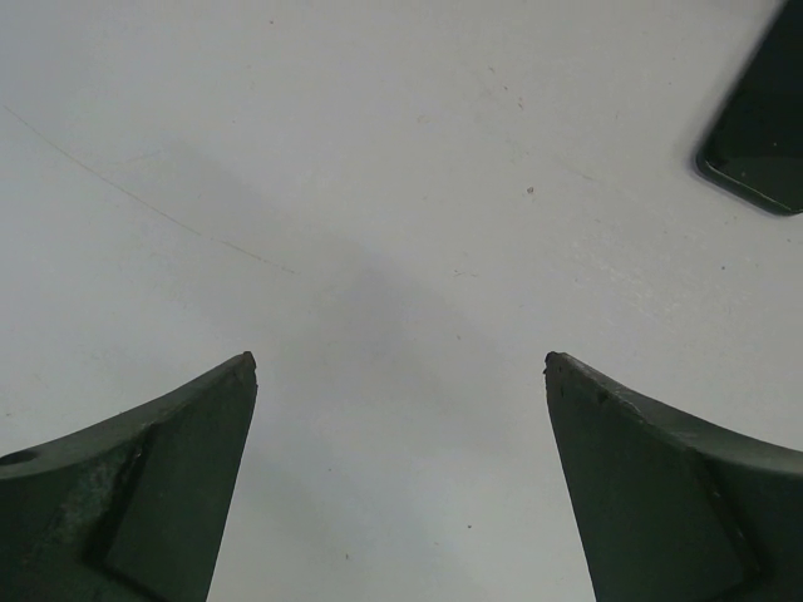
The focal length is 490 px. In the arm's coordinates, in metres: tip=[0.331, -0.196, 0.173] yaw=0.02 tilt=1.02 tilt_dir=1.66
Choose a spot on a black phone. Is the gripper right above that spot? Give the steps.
Black phone: at (750, 151)
Where the gripper would land: (432, 367)
Error right in the picture ≈ 0.195 m
Error up in the picture ≈ 0.127 m
Picture right, in the arm's axes = (cos(yaw), sin(yaw)) = (cos(0.02), sin(0.02)) = (1.000, 0.020)
Picture up, in the arm's axes = (-sin(yaw), cos(yaw)) = (-0.020, 1.000)
Move = error right * picture right + error up * picture up = 0.195 * (1.000, 0.020) + 0.127 * (-0.020, 1.000) = (0.192, 0.131) m
New position = tip + move = (0.331, -0.196) + (0.192, 0.131) = (0.523, -0.065) m
Distance to move = sqrt(0.192^2 + 0.131^2) = 0.232 m
Lined up (within 0.02 m)? 0.232 >= 0.02, so no
